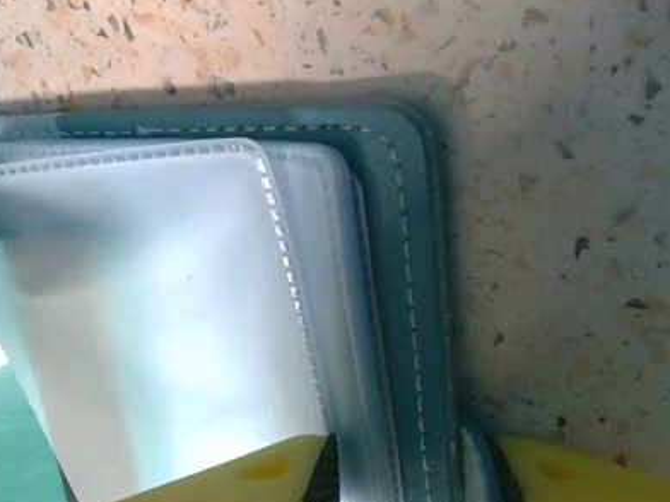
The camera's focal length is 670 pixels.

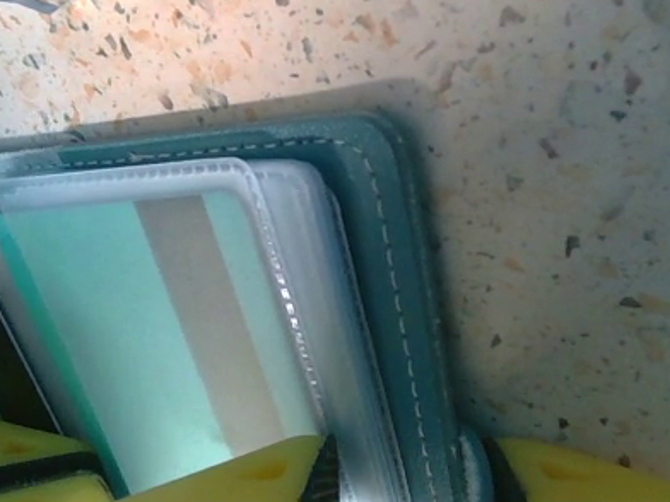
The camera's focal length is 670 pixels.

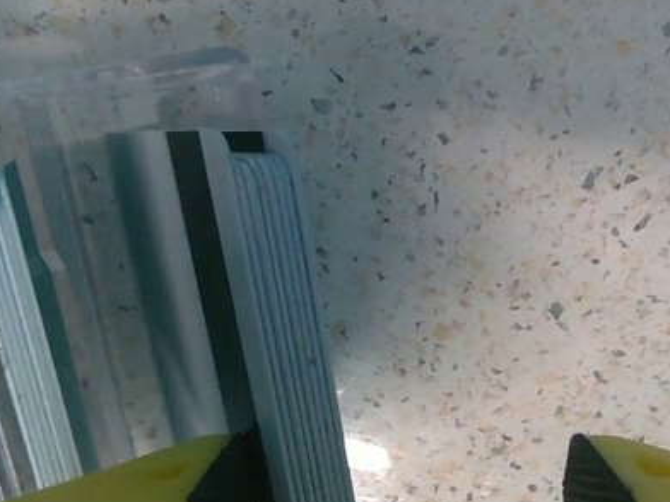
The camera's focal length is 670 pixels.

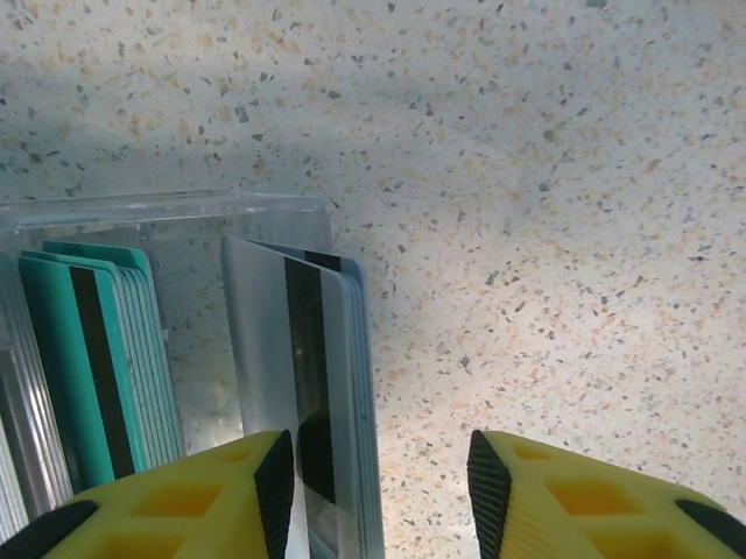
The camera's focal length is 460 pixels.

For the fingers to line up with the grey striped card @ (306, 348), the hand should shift 16 millimeters left.
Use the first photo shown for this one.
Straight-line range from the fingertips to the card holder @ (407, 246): 34 millimeters.
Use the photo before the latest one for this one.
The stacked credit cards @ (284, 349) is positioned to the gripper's left.
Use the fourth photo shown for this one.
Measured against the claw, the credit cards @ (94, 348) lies left.
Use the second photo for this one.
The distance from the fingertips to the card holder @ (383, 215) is 39 millimeters.
